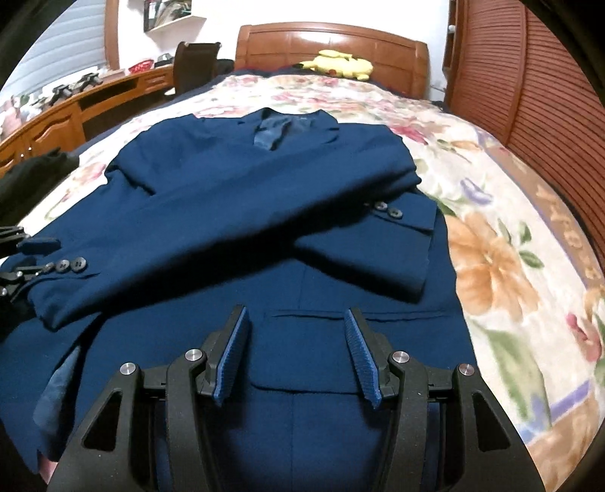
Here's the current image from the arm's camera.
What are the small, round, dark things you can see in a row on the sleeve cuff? Buttons
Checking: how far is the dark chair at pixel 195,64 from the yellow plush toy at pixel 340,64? 90.0 centimeters.
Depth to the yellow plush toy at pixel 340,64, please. 111.7 centimeters.
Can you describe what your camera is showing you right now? A navy blue jacket with dark buttons is laid out on a bed with a floral cover, with my black gripper fingers in front of it and wooden furniture around the room.
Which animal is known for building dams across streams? The beaver
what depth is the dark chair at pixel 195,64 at 94.8 centimeters.
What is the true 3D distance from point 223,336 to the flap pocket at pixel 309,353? 4.4 centimeters.
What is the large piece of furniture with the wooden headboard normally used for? It is normally used for sleeping and resting.
